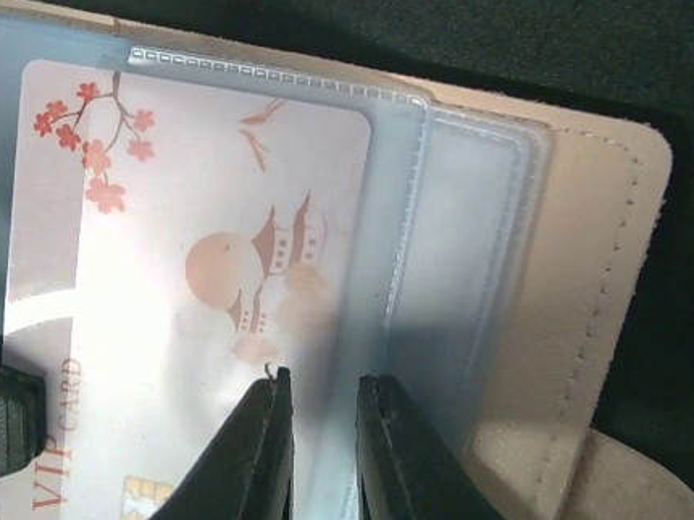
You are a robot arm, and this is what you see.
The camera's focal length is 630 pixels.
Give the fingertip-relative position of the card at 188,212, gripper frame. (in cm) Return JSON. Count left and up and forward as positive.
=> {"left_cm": 2.2, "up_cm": 2.5, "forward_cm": 1.6}
